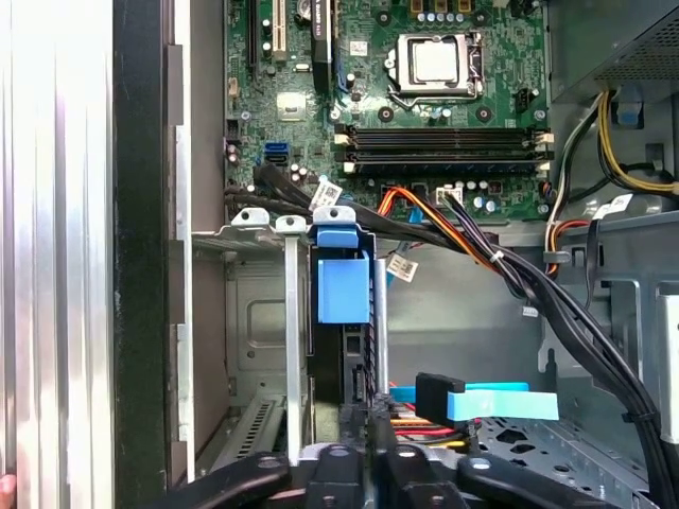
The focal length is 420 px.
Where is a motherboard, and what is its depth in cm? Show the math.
Pixel: (366, 95)
Edge pixels: (226, 110), (547, 110)
Apparent size = 547 - 226 = 321 px
Physical size ≈ 24.5 cm
Distance = focal length · physical size / apparent size = 420 · 24.5 / 321 = 32.1 cm
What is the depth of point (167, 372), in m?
0.154
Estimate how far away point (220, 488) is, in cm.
9.3
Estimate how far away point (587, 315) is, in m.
0.231
